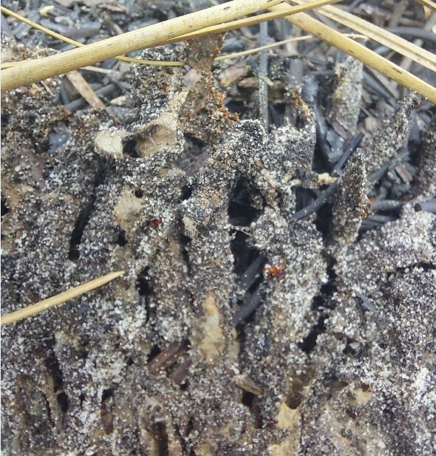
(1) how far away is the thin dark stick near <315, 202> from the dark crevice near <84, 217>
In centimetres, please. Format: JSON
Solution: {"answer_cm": 4.2}
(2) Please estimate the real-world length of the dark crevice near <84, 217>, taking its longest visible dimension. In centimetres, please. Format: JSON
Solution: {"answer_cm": 1.8}
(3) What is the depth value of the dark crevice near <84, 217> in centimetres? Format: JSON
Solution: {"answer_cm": 12.7}
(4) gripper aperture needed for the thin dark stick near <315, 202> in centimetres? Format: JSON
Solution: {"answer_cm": 0.2}
